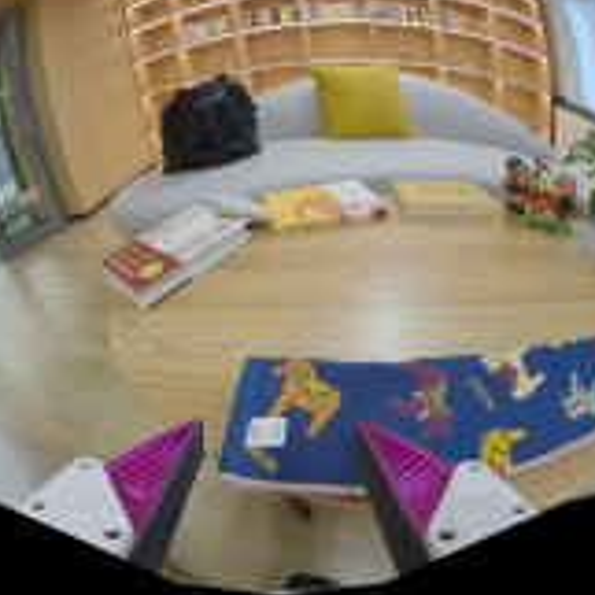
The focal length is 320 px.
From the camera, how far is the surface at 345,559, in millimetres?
about 496 millimetres
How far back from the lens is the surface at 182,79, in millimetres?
about 2331 millimetres
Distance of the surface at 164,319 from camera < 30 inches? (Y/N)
Y
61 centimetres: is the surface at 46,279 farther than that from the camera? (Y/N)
Y
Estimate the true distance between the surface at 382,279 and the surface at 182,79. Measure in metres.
about 2.990 metres
